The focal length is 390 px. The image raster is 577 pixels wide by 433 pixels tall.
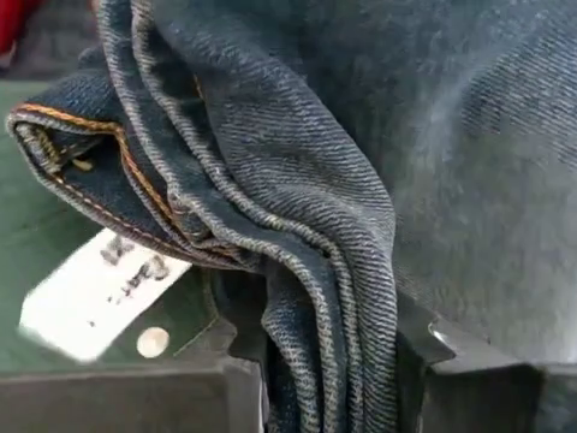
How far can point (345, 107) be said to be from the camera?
111 millimetres

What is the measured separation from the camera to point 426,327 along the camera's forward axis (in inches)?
2.75

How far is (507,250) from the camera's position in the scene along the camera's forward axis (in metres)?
0.123

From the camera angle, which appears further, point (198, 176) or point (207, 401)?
point (198, 176)

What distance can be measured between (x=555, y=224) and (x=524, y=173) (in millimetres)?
19

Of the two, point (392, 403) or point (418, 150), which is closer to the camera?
point (392, 403)

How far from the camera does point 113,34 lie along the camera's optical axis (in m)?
0.091

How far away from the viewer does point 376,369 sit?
0.072 m

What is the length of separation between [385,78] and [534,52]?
0.042 m

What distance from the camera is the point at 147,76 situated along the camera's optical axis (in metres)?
0.090

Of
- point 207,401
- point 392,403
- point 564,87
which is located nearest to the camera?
point 207,401

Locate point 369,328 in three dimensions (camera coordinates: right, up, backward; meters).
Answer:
(0.015, -0.022, -0.074)

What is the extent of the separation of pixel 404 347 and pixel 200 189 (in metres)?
0.053

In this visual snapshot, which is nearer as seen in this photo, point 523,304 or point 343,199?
point 343,199

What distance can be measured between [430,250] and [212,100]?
8.0cm

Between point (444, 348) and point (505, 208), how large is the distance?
77 millimetres

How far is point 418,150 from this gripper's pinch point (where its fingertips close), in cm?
5.1

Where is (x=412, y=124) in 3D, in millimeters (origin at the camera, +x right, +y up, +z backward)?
(36, 27, -114)

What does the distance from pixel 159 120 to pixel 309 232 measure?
0.149ft

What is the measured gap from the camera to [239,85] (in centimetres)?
8.8

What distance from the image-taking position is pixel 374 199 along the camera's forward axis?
88 mm

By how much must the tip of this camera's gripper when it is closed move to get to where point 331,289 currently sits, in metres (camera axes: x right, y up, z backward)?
(0.000, 0.006, 0.034)

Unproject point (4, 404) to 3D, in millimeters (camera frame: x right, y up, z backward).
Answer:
(-27, -18, -35)

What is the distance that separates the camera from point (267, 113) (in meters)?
0.087

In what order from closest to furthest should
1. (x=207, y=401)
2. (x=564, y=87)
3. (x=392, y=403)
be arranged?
(x=207, y=401) < (x=392, y=403) < (x=564, y=87)

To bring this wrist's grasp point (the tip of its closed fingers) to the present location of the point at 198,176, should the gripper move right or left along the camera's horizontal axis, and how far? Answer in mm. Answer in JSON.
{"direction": "left", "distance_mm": 29}
